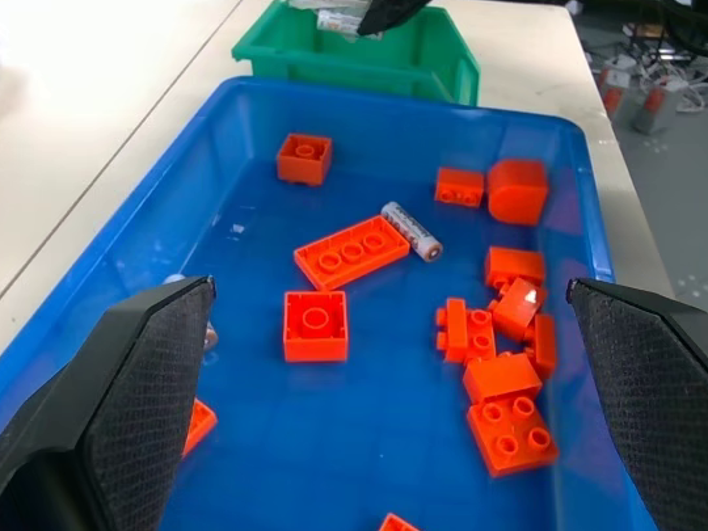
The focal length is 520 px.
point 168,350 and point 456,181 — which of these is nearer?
point 168,350

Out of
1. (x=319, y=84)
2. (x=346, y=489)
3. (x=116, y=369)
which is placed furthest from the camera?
(x=319, y=84)

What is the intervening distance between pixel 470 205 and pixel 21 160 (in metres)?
0.32

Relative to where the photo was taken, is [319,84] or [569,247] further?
[319,84]

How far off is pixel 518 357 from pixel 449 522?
0.08 m

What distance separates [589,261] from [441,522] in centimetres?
13.3

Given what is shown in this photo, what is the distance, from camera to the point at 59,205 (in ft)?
1.11

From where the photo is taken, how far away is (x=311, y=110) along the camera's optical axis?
34.3cm

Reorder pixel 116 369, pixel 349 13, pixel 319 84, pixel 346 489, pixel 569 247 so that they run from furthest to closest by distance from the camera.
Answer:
pixel 349 13, pixel 319 84, pixel 569 247, pixel 346 489, pixel 116 369

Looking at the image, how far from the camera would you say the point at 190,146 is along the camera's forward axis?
0.970 feet

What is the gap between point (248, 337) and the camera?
0.870 ft

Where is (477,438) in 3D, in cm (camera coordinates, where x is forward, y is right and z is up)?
(23.0, 5.5, -7.7)

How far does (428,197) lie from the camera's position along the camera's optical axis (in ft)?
1.14

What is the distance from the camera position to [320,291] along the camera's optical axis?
0.858 feet

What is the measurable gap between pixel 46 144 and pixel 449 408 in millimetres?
351

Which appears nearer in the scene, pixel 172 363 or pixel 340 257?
pixel 172 363

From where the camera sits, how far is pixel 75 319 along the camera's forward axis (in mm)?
214

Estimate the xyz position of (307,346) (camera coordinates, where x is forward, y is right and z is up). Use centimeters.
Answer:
(24.8, -2.2, -3.9)

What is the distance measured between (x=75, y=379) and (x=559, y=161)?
310 millimetres

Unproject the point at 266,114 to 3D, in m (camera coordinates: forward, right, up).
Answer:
(0.350, -0.059, 0.103)

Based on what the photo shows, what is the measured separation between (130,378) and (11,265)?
294 mm

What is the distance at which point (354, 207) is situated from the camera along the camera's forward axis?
0.34 metres

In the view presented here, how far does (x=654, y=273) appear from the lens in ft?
1.05
